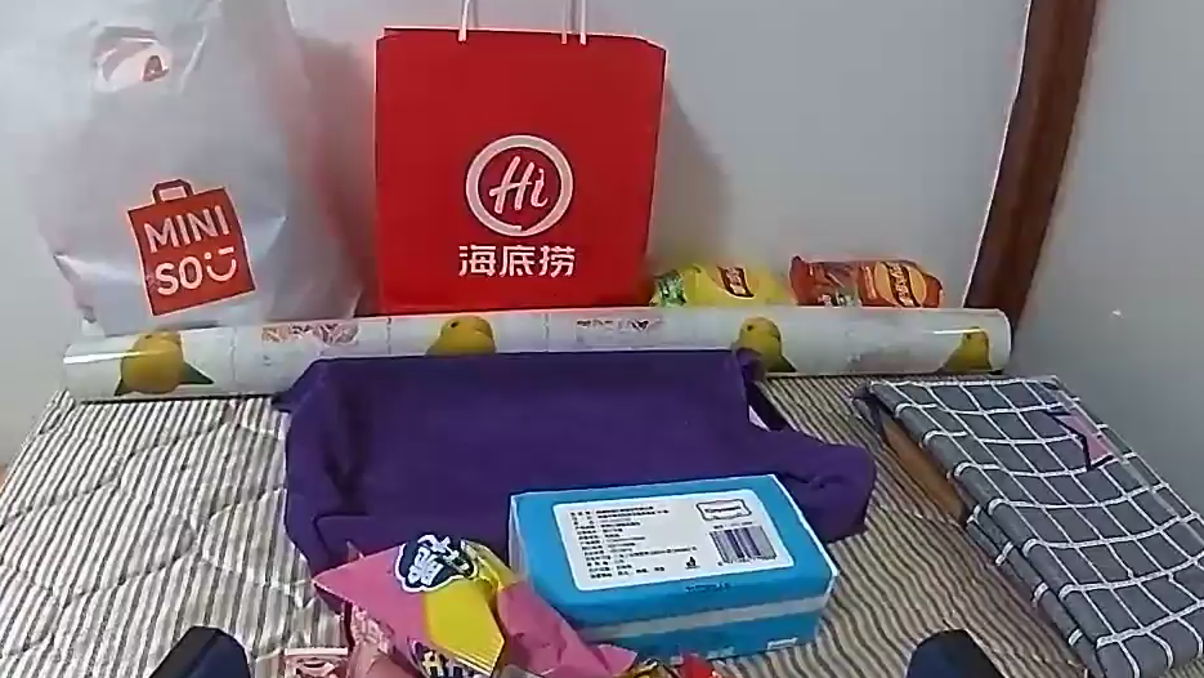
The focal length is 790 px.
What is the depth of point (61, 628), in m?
0.37
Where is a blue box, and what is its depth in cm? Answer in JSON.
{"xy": [671, 566], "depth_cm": 37.9}
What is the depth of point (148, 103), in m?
0.47
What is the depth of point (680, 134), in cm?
72.6
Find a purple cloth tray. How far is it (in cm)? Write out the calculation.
Location: (517, 437)
Edge pixels: (285, 469), (812, 436)
Size in the image = sqrt((812 - 285)^2 + (469 - 436)^2) = 528 px
Real size: about 34.5 cm
Depth = focal length * real size / size in the image = 790 * 34.5 / 528 = 51.6 cm
